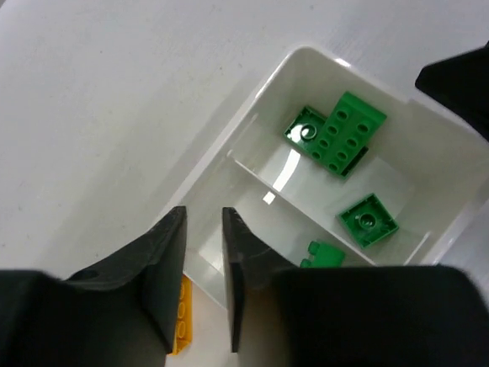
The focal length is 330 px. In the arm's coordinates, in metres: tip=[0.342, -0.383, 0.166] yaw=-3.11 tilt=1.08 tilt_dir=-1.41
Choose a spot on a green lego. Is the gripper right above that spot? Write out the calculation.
Green lego: pixel (366, 220)
Going straight down, the gripper lands at: (256, 223)
Gap right in the picture: about 0.090 m
Gap up in the picture: about 0.001 m
Picture right, in the arm's axes = (cos(yaw), sin(yaw)) = (cos(-3.11), sin(-3.11)) = (-1.000, -0.032)
Picture up, in the arm's axes = (-sin(yaw), cos(yaw)) = (0.032, -1.000)
Move = gap right * picture right + gap up * picture up = 0.090 * (-1.000, -0.032) + 0.001 * (0.032, -1.000) = (-0.090, -0.004) m
Goal = tip + move = (0.342, -0.383) + (-0.090, -0.004) = (0.252, -0.387) m
Length of the move = sqrt((-0.090)^2 + (-0.004)^2) = 0.090 m
Lined up (within 0.02 m)? 0.090 >= 0.02, so no
